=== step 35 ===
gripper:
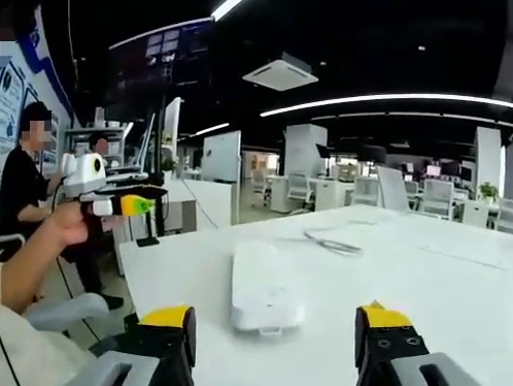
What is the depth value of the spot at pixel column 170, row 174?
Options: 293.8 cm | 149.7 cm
293.8 cm
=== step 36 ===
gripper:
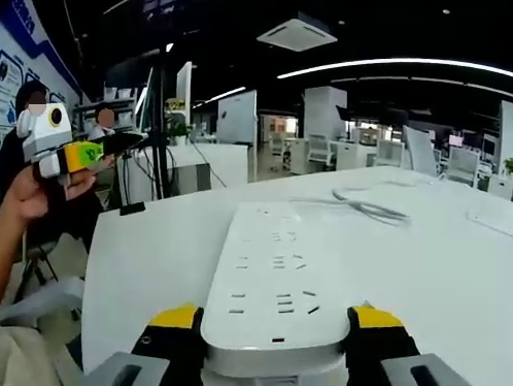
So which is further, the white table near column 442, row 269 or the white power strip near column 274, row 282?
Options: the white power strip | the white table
the white table
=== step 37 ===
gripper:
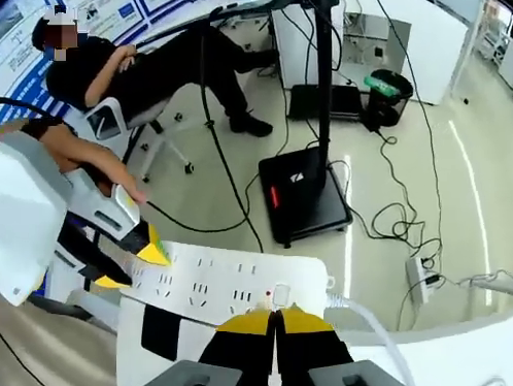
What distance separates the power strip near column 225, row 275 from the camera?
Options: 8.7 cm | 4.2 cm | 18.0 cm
18.0 cm
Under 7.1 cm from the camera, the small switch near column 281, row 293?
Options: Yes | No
No
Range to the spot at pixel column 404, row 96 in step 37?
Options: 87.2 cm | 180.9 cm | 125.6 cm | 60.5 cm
87.2 cm
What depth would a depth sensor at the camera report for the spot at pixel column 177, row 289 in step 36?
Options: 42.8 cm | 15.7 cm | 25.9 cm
15.7 cm
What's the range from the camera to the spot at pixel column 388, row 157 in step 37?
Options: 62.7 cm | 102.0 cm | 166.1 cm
102.0 cm
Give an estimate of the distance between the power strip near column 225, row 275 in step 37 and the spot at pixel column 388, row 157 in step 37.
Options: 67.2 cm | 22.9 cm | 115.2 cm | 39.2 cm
115.2 cm
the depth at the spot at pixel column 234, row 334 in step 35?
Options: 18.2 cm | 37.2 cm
18.2 cm
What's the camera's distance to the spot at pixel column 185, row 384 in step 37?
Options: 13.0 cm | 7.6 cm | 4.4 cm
4.4 cm
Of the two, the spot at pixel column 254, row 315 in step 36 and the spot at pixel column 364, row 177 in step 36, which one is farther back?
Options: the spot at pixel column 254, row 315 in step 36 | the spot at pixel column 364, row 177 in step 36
the spot at pixel column 364, row 177 in step 36
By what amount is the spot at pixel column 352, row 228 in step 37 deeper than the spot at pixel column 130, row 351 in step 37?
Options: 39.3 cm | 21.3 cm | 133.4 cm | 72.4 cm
72.4 cm
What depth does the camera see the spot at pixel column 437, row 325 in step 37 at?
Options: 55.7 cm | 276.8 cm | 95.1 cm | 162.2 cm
55.7 cm
